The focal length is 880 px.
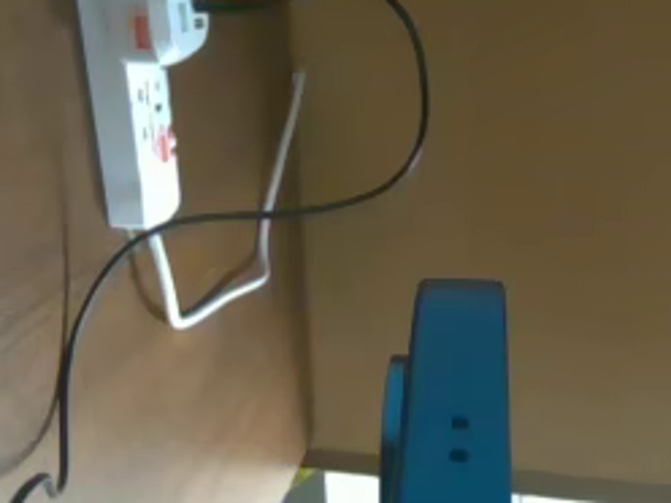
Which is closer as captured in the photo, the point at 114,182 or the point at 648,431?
the point at 114,182

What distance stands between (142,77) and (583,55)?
45.1 centimetres

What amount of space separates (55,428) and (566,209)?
55.0cm

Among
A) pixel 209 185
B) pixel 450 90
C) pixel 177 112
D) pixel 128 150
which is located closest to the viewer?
pixel 128 150

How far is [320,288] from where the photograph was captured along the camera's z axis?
98.7cm

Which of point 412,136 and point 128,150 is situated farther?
point 412,136

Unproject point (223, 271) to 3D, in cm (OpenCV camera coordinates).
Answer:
(-9.0, 1.8, 75.0)

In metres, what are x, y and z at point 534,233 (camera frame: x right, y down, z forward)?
(0.205, -0.018, 0.890)

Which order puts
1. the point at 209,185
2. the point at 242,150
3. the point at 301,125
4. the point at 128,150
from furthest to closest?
the point at 301,125 > the point at 242,150 > the point at 209,185 > the point at 128,150

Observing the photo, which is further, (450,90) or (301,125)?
(301,125)

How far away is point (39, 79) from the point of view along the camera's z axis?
49.2 cm

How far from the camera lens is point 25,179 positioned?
1.580 ft

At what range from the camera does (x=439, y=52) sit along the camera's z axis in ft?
2.838

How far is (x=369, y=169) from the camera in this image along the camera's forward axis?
3.035ft

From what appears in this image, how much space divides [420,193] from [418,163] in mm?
32

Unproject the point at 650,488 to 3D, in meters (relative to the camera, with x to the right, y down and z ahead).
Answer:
(0.356, 0.267, 0.939)

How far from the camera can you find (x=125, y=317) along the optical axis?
0.589m

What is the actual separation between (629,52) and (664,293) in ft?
0.800

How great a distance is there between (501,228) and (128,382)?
0.445 metres

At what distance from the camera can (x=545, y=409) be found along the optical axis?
95.0 cm

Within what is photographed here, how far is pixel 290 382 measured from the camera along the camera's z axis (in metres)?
0.954

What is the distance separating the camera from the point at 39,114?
1.615 feet

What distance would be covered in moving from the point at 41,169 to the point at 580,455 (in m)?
0.687
